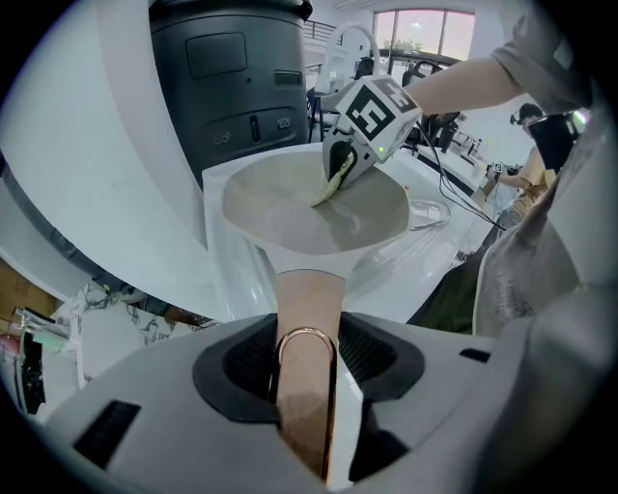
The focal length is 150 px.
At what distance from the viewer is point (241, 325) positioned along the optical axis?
8.5 centimetres

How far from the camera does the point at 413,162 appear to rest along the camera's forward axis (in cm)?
42.9

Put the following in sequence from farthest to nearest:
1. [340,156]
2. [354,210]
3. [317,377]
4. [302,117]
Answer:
1. [302,117]
2. [354,210]
3. [340,156]
4. [317,377]

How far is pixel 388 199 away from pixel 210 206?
13.00 inches

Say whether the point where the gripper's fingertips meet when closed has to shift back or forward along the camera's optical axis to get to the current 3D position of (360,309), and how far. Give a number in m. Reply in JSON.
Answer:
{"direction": "forward", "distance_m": 0.061}

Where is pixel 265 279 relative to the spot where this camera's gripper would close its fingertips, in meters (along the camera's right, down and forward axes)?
(-0.063, -0.008, 0.067)

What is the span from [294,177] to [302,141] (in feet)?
1.12

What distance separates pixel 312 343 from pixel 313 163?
0.36 meters

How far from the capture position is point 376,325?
0.271 ft

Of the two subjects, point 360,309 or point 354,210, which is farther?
point 354,210

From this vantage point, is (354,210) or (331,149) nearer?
(331,149)

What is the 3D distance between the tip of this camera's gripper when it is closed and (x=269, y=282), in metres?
0.09

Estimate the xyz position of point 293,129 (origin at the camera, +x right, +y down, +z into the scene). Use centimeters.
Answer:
(-6.0, -44.2, 47.9)

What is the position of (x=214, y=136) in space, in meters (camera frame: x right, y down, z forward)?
(-0.284, -0.325, 0.337)

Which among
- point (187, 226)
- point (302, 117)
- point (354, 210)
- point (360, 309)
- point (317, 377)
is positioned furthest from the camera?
point (302, 117)

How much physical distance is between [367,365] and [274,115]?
63.3 centimetres

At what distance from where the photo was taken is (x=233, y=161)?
0.33 meters

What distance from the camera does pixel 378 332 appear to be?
7.5cm

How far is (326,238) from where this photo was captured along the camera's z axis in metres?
0.27

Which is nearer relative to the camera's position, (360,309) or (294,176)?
(360,309)

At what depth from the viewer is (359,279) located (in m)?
0.20

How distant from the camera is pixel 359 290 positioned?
186mm

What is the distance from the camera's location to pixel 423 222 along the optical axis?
300mm

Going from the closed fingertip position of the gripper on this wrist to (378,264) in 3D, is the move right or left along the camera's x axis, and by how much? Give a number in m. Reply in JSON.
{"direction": "right", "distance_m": 0.099}

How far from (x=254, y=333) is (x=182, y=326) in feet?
2.11

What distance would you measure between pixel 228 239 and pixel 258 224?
0.253 ft

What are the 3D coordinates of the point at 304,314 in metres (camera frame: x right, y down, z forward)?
(-0.003, 0.052, 0.100)
